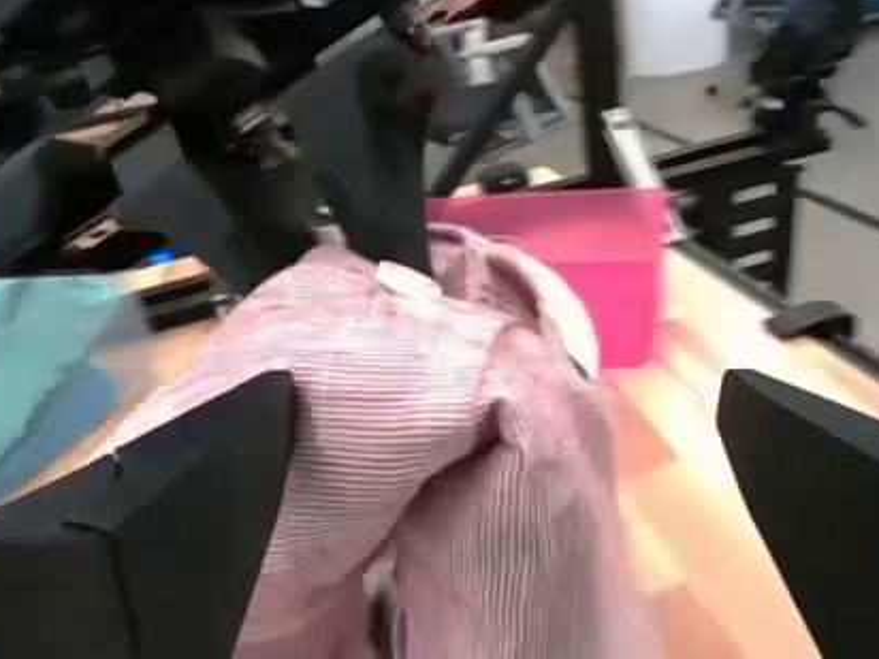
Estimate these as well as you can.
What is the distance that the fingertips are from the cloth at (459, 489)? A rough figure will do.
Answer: ~2 centimetres
